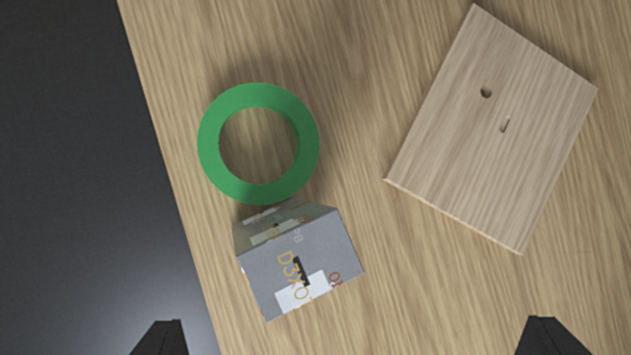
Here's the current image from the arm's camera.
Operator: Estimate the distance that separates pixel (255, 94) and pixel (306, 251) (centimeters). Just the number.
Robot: 18.8
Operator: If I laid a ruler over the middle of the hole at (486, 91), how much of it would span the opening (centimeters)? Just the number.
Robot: 1.4
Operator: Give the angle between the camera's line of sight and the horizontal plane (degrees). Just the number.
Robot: 78
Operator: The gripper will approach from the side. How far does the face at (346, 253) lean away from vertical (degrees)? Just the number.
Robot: 90
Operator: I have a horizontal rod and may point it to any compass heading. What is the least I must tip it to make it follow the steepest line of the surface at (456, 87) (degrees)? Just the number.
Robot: 0
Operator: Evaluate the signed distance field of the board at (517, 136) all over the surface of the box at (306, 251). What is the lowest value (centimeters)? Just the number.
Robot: 9.2
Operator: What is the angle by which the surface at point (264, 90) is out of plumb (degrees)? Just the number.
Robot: 90
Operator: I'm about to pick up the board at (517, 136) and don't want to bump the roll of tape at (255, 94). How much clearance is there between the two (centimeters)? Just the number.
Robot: 7.6
